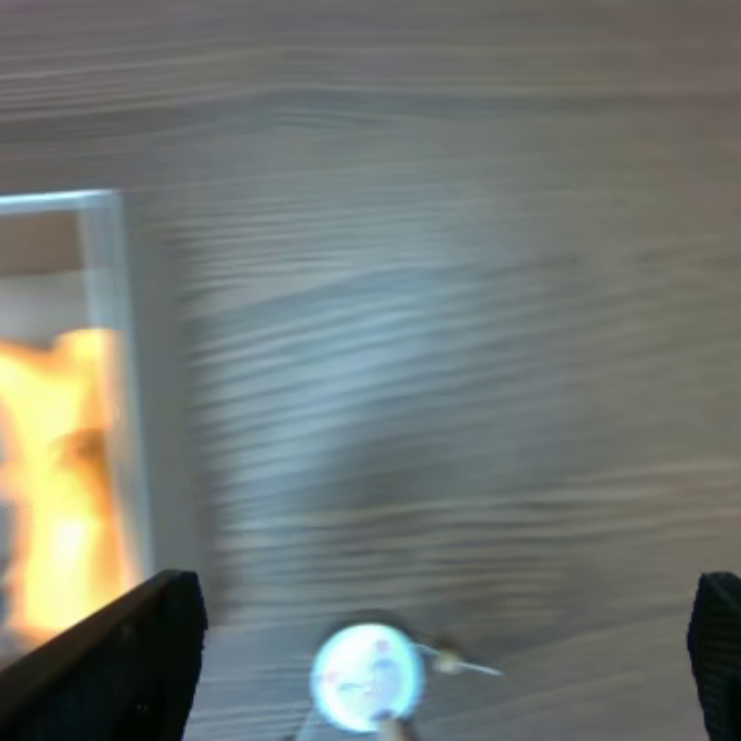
- How far must the jaws travel forward to reach the level of the yellow toy located at x=52, y=484 (metres)?
- Still 0.14m.
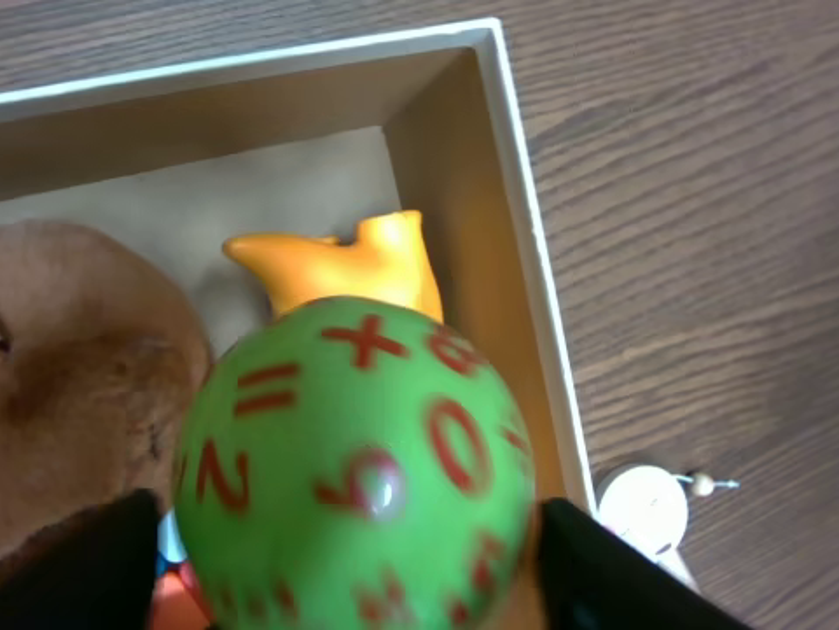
- How far must the jaws travel forward to reach the level of the container located at x=464, y=193 (metres)?
- Still 0.12m.
